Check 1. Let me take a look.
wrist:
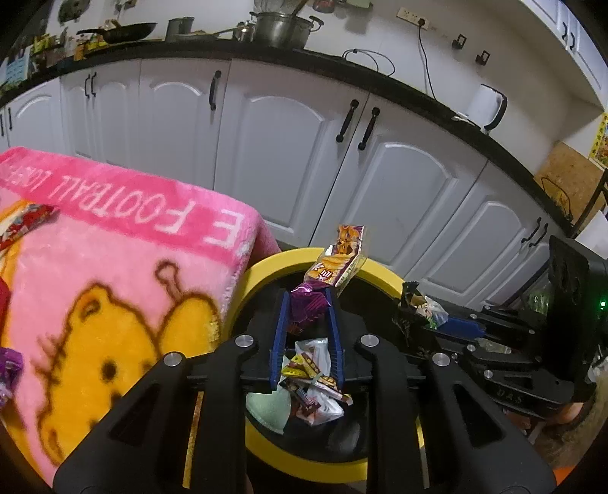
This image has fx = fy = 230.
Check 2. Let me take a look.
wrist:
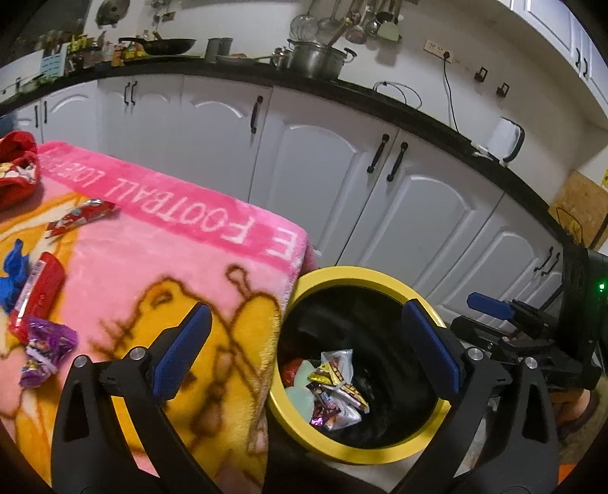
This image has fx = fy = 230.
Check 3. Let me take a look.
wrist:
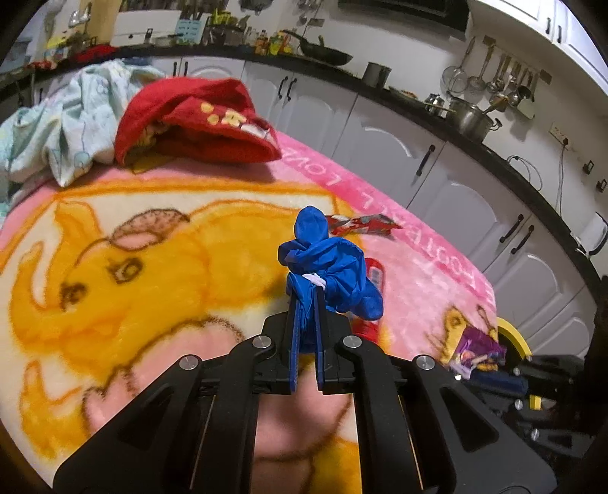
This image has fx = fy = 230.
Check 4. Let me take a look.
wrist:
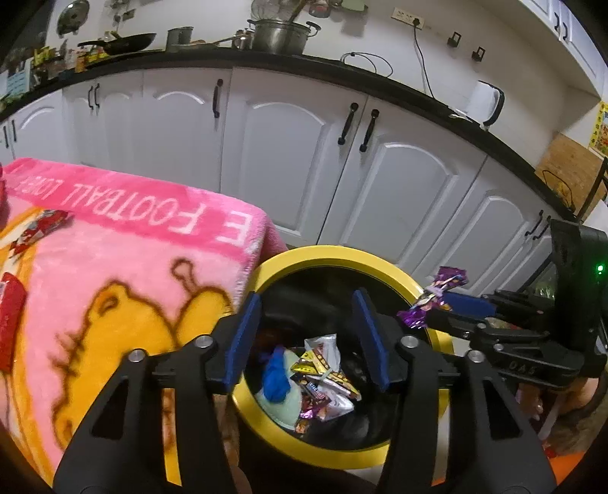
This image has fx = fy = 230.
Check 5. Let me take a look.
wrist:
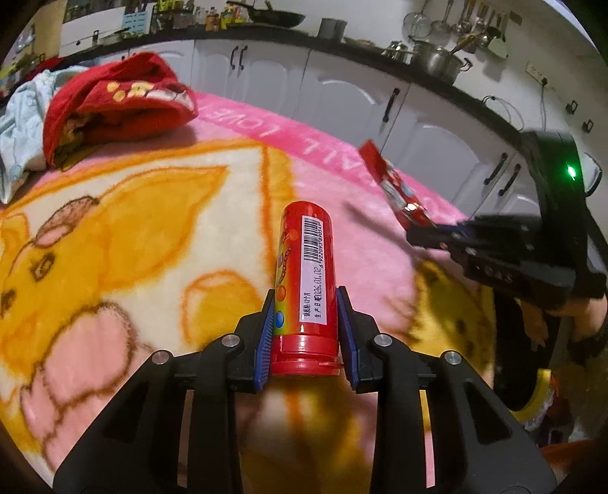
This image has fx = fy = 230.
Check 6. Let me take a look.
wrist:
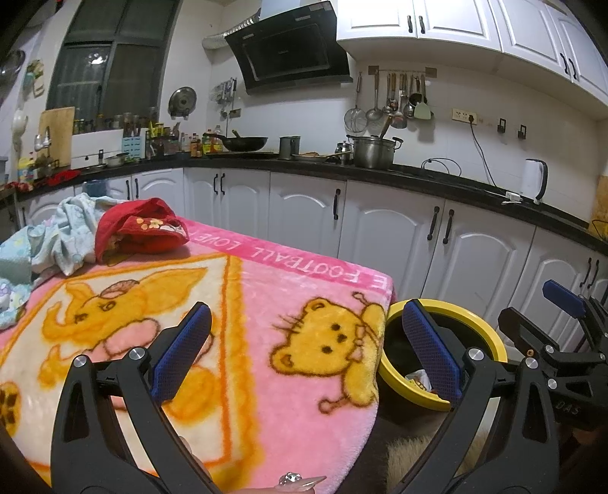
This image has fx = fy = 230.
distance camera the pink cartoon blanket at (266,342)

around 261 mm

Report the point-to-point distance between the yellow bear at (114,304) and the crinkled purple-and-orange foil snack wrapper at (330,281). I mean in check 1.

around 156 mm

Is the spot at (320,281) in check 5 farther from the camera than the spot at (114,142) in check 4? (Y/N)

N

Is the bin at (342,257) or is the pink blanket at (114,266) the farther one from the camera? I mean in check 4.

the bin

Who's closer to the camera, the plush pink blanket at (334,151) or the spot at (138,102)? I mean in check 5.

the spot at (138,102)

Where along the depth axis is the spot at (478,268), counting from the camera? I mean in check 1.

around 733 mm

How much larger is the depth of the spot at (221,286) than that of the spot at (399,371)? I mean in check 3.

around 102 mm

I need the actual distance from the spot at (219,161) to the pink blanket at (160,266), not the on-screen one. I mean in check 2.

around 704 mm

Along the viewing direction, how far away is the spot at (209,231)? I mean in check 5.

around 164 mm

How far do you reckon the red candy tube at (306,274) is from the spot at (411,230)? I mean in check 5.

around 128 mm

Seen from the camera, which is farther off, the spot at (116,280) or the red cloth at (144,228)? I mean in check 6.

the red cloth at (144,228)

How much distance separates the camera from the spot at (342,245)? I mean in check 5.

around 187 mm

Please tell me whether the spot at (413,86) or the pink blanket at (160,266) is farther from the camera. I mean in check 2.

the spot at (413,86)

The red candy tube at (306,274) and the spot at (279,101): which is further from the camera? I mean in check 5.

the spot at (279,101)

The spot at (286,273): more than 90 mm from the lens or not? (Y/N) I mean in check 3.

Y

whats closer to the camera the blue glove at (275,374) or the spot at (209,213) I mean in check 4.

the spot at (209,213)

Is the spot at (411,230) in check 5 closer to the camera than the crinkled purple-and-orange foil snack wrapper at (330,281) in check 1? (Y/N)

N

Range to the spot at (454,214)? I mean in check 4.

around 643 mm

